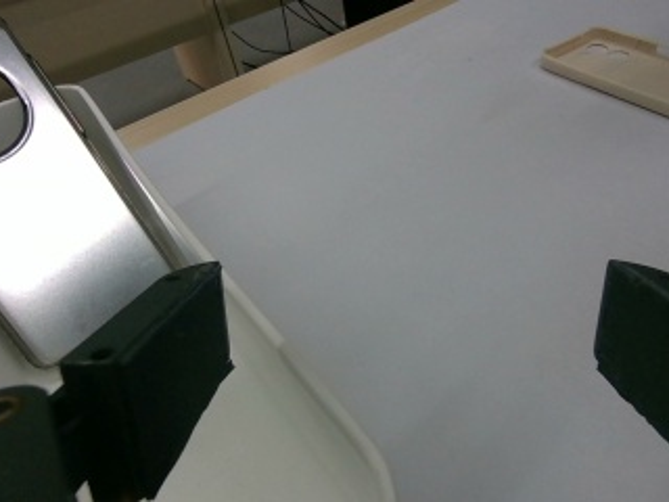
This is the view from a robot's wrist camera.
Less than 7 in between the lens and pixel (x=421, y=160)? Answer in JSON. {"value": false}
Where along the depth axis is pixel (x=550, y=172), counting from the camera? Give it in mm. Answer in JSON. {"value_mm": 284}
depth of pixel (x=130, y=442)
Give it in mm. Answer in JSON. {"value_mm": 66}
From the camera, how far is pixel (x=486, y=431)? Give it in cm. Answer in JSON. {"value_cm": 17.8}
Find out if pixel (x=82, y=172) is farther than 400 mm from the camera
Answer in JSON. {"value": false}
